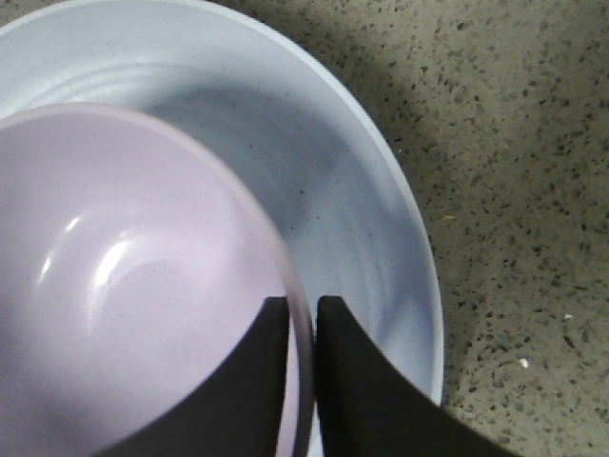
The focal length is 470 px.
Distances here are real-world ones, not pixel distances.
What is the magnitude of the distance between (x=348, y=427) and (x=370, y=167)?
85 millimetres

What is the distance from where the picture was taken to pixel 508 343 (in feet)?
0.488

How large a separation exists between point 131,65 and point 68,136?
49 mm

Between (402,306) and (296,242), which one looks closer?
(402,306)

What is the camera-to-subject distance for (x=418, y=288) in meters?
0.131

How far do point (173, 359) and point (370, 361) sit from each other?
10.2 cm

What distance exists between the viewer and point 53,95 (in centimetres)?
17.9

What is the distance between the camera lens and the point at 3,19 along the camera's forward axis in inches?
8.11

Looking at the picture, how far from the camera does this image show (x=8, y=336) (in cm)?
16.2

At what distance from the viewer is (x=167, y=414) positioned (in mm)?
68

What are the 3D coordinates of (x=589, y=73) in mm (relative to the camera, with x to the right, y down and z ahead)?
(92, -45, 153)

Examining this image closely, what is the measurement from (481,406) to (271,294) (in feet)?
0.244

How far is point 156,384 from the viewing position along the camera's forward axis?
0.165 m

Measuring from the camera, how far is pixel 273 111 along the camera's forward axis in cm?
15.8

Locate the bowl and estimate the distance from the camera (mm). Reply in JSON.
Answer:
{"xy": [125, 286], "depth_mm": 171}

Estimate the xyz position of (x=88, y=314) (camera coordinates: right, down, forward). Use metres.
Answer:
(-0.078, 0.037, 0.172)

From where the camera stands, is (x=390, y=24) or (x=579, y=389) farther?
(x=390, y=24)

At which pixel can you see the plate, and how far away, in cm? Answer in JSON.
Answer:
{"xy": [352, 219], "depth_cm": 14.8}
